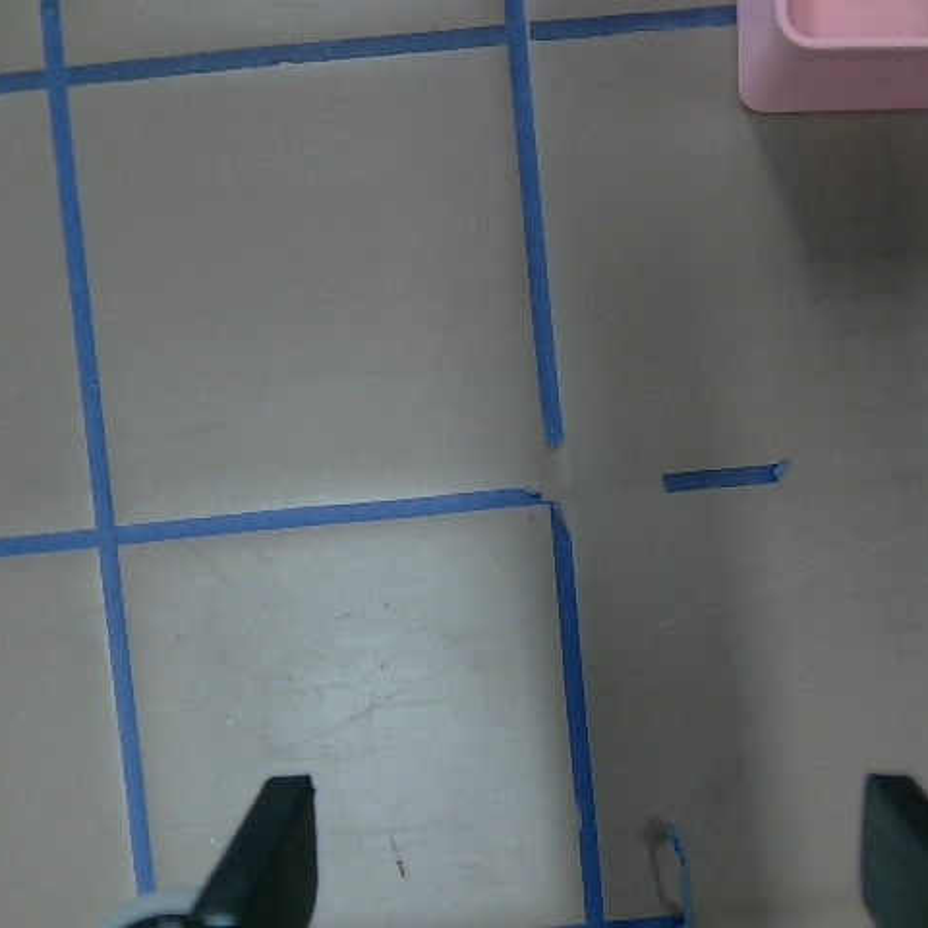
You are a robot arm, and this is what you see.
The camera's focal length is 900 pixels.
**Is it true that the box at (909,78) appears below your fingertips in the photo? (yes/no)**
No.

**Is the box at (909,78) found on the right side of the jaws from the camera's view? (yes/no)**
Yes

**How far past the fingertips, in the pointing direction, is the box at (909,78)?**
Something like 28.0cm.

